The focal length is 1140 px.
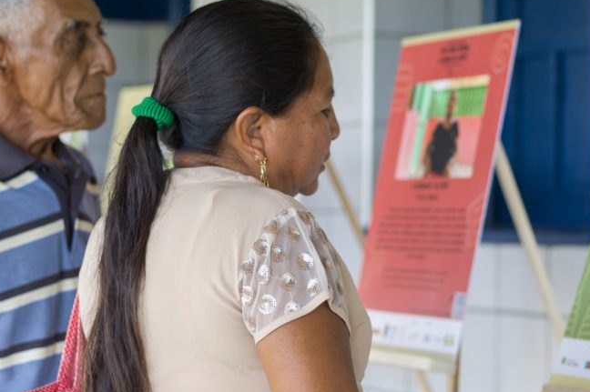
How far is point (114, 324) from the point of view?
53.8 inches

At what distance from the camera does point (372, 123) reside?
373cm

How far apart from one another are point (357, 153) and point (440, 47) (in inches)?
37.7

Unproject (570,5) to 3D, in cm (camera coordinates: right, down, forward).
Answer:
(85, -59, 349)

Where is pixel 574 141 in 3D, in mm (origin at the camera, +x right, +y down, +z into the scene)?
(856, -168, 3464)

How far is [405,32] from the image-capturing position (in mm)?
3765

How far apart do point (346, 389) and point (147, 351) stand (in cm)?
26

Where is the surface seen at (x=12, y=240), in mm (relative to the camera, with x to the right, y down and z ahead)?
(-488, 77, 1993)

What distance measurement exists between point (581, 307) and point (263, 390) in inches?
39.2

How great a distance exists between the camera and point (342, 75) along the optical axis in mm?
3840

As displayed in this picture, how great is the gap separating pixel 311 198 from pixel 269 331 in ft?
9.15

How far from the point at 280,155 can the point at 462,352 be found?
7.31 feet

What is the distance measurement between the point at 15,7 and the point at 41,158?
0.92 ft

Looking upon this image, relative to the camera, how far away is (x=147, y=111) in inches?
55.9

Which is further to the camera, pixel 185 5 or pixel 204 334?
pixel 185 5

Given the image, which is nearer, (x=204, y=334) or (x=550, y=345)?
(x=204, y=334)

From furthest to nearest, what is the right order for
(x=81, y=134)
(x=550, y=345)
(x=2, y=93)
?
(x=81, y=134) → (x=550, y=345) → (x=2, y=93)

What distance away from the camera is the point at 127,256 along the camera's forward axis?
1.36 metres

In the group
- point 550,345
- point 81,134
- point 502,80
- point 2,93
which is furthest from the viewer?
point 81,134

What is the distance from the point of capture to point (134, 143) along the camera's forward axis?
1.42 m

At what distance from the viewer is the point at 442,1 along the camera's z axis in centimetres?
380

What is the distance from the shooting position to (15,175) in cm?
205

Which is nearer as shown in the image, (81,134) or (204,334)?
(204,334)
